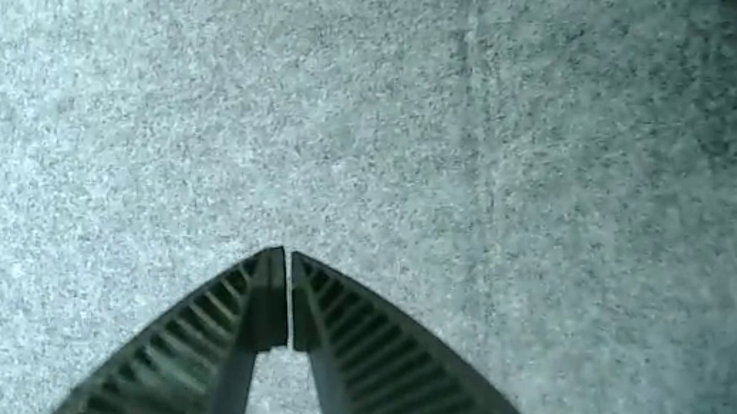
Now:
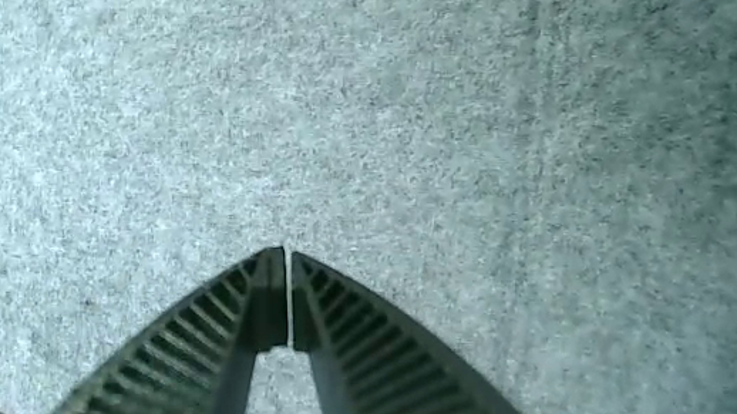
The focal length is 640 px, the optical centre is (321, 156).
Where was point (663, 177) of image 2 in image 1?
[606, 194]
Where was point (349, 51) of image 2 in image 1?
[298, 110]
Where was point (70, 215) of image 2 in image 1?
[51, 302]
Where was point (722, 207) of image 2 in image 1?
[665, 216]
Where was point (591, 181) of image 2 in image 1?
[540, 206]
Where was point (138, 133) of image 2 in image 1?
[108, 213]
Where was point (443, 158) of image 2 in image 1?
[399, 201]
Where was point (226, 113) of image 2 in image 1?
[190, 183]
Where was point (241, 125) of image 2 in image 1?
[205, 194]
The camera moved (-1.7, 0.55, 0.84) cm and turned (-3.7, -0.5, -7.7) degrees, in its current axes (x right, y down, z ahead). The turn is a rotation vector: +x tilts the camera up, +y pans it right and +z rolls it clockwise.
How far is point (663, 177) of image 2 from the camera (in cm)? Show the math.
Match in image 1: (606, 194)
Lens distortion: small
Without the rotation = (606, 194) rotated by (3.7, 0.5, 7.7) degrees = (607, 191)
Parallax in x = 607 - 663 = -56 px
Pixels from centre = 607 - 321 = 286 px
Depth = (focal length * move right - pixels from centre * move ahead) / parallax = (640 * (-1.7) - 286 * 0.84) / (-56) = (-1088 - 240.24) / (-56) = -1328.24 / (-56) = 23.7 cm
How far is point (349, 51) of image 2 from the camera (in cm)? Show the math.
Match in image 1: (298, 110)
Lens distortion: small
Without the rotation = (298, 110) rotated by (3.7, 0.5, 7.7) degrees = (313, 66)
Parallax in x = 313 - 349 = -36 px
Pixels from centre = 313 - 321 = -8 px
Depth = (focal length * move right - pixels from centre * move ahead) / parallax = (640 * (-1.7) - (-8) * 0.84) / (-36) = (-1088 - (-6.72)) / (-36) = -1081.28 / (-36) = 30.0 cm
